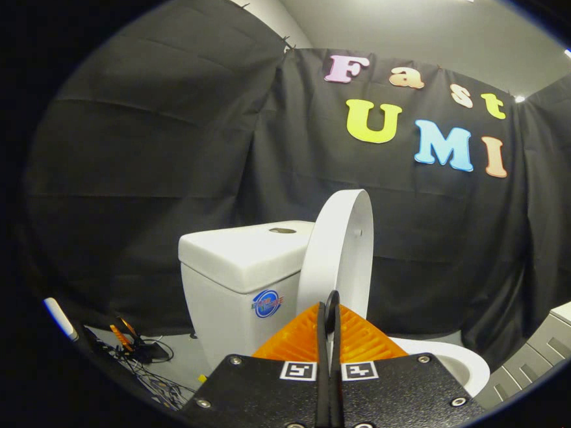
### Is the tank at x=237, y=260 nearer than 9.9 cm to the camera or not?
no

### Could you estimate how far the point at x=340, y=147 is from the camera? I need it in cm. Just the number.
105.6

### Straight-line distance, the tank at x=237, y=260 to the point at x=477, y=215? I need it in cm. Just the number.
120.5

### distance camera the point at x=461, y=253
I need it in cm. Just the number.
81.1

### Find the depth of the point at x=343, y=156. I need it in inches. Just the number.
41.4

